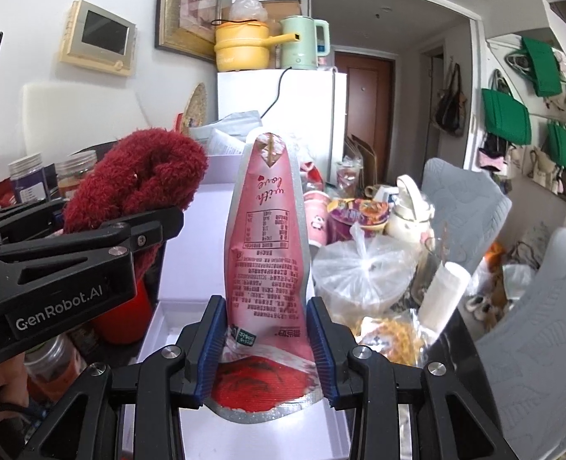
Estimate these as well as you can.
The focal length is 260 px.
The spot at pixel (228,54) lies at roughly 81.2 centimetres from the camera.
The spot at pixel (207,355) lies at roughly 7.4 centimetres from the camera.
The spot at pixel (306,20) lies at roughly 76.8 centimetres from the camera.
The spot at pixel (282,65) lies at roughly 89.8 centimetres from the camera.
